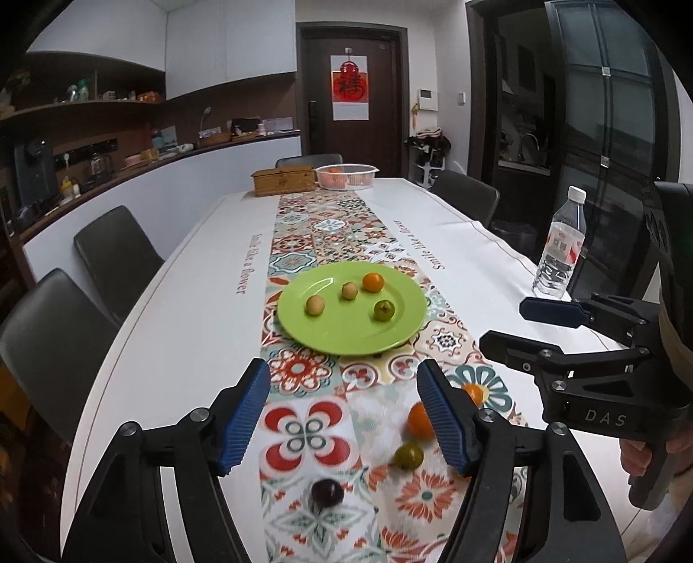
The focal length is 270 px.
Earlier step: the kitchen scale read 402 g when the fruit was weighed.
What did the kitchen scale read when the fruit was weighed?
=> 402 g
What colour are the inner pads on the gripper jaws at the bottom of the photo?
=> Blue
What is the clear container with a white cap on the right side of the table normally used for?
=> It is used for holding drinks such as water.
How far into the scene is point x=246, y=306, counting from the camera in millimetres? Roughly is fine.
=> Point x=246, y=306 lies at roughly 413 mm from the camera.
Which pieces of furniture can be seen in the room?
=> A long table, chairs and cabinets
